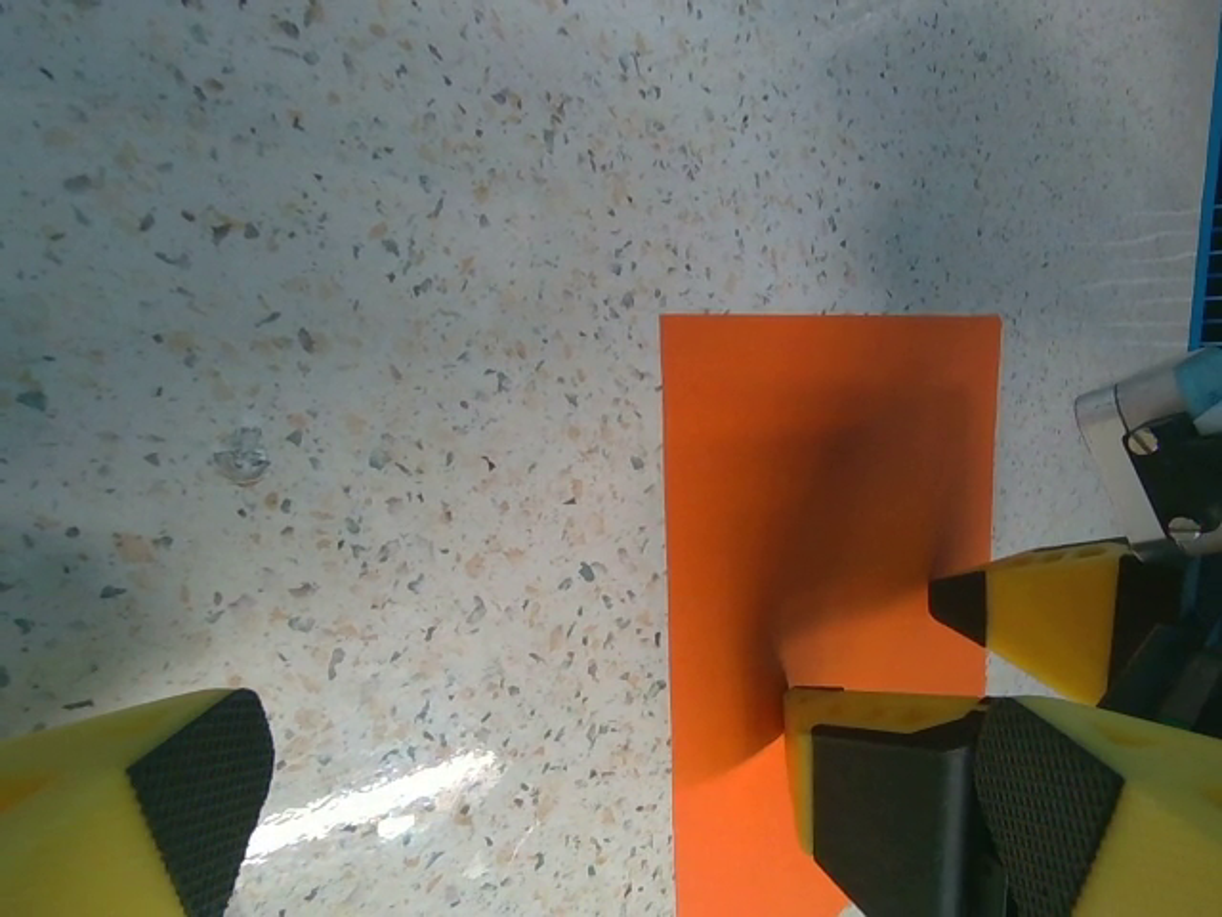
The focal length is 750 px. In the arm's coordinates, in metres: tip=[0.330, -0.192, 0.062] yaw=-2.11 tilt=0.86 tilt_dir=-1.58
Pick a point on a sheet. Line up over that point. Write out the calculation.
Sheet: at (821, 478)
Spot straight below the gripper: (413, 635)
Offset right in the picture ≈ 0.130 m
Offset up in the picture ≈ 0.018 m
Picture right, in the arm's axes = (cos(yaw), sin(yaw)) = (cos(-2.11), sin(-2.11)) = (-0.513, -0.858)
Picture up, in the arm's axes = (-sin(yaw), cos(yaw)) = (0.858, -0.513)
Move = offset right × picture right + offset up × picture up = 0.130 × (-0.513, -0.858) + 0.018 × (0.858, -0.513) = (-0.051, -0.121) m
Goal = tip + move = (0.330, -0.192) + (-0.051, -0.121) = (0.279, -0.313) m
Length of the move = √((-0.051)² + (-0.121)²) = 0.131 m
Already lined up (within 0.02 m)? 0.131 ≥ 0.02, so no
